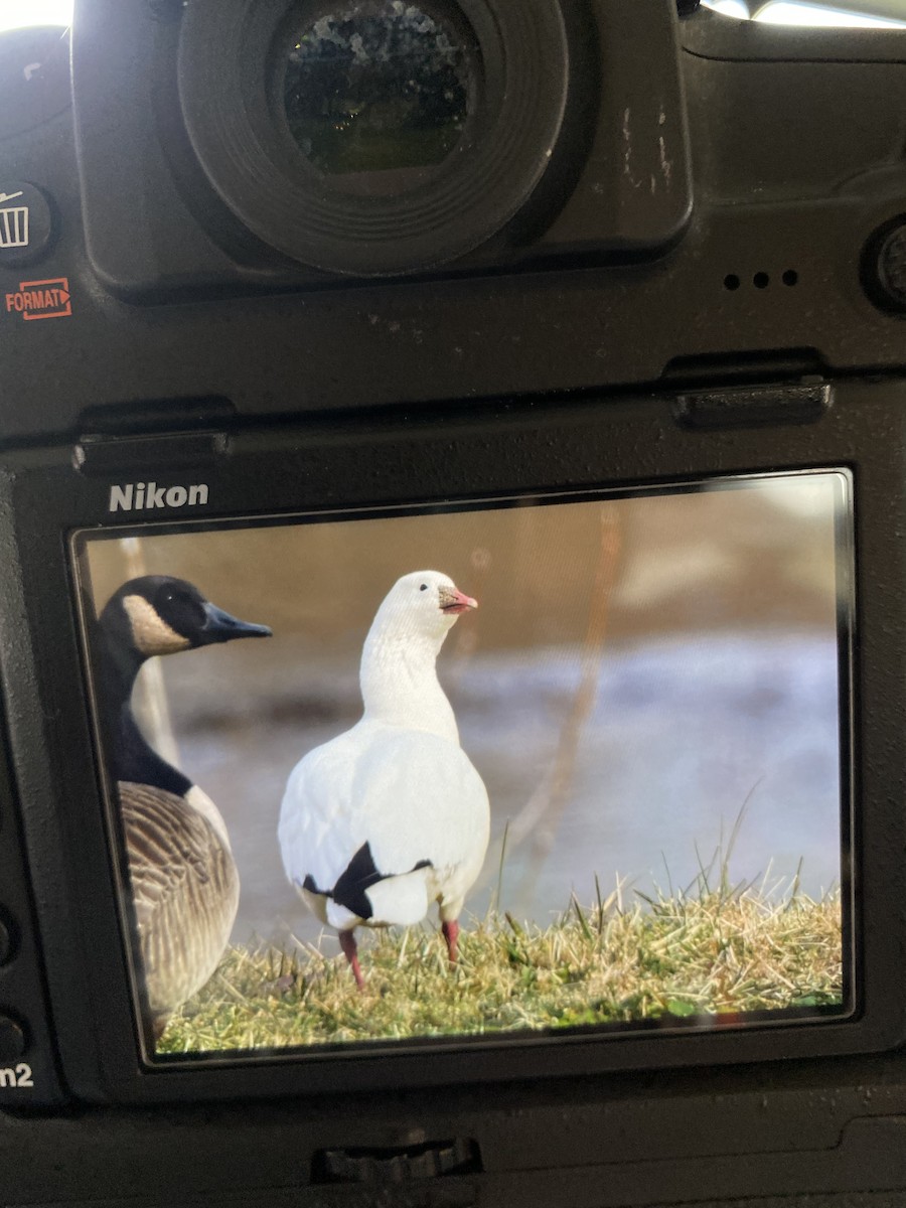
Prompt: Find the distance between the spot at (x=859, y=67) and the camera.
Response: ~10.0 centimetres.

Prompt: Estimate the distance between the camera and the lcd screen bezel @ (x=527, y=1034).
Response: ~10.9 centimetres.

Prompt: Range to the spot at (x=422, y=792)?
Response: ~10.6 centimetres.

